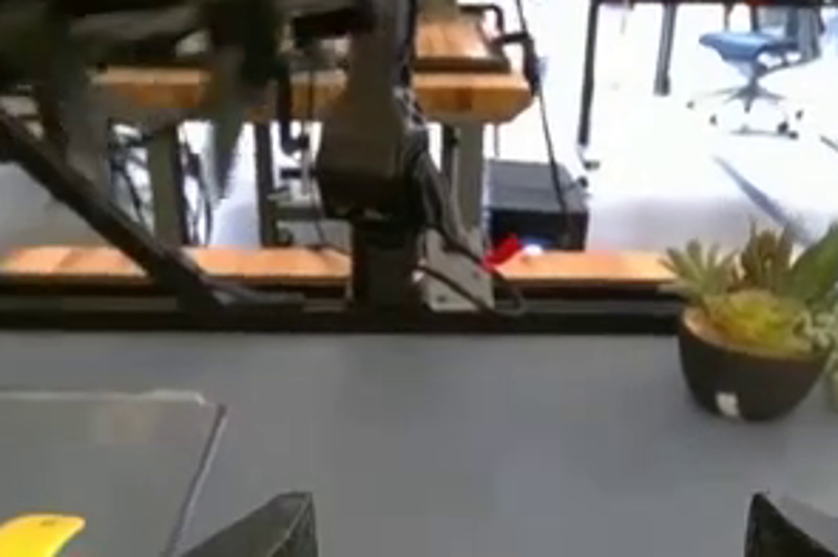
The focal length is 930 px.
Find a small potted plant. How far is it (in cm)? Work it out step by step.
Location: (776, 333)
Endpoints: (761, 230), (790, 410)
Size in the image = sqrt((790 - 761)^2 + (410 - 230)^2) = 182 px
Physical size: about 12.6 cm
Distance from the camera = focal length * physical size / size in the image = 930 * 12.6 / 182 = 64.4 cm
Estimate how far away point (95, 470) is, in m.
0.566
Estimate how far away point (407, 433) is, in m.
0.610
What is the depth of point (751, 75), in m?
4.476
